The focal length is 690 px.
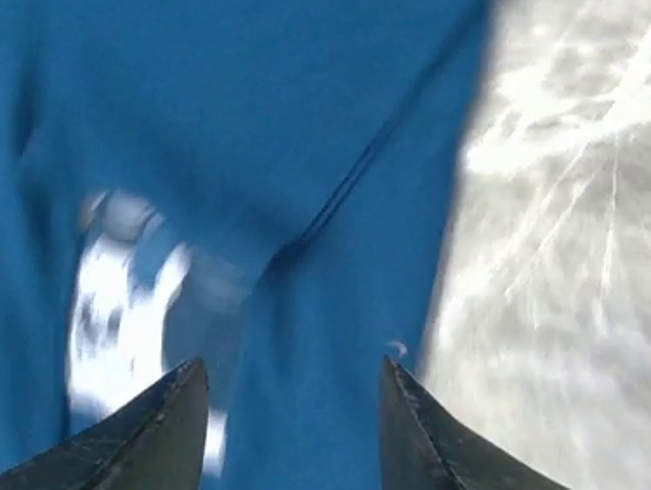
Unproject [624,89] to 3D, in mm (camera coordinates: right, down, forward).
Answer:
(91, -47, 212)

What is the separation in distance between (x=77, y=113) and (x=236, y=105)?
0.258 ft

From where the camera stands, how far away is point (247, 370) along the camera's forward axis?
11.11 inches

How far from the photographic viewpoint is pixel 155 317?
0.988ft

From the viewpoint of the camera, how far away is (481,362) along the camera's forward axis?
246 millimetres

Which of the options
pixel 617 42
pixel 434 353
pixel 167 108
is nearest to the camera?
pixel 617 42

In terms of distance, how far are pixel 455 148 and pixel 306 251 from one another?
0.068 m

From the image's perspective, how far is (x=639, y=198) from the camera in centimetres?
21.6

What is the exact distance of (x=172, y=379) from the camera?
13.0cm

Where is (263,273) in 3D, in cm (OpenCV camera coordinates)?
(-2.5, 1.2, 27.2)

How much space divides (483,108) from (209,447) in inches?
7.32

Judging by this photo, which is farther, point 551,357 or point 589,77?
point 551,357

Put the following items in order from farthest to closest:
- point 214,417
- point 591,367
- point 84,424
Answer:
point 84,424, point 214,417, point 591,367

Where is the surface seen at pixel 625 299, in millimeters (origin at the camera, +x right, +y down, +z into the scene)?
(98, 18, 223)

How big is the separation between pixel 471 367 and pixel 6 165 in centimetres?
22.4

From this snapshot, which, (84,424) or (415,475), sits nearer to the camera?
(415,475)

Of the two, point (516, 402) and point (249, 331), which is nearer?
point (516, 402)

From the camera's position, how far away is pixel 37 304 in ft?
1.057

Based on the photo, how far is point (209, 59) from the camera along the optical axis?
0.848 feet

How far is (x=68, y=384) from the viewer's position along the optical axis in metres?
0.329

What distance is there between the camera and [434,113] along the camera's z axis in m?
0.233

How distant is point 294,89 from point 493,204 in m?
0.080

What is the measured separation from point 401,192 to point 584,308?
2.87 inches
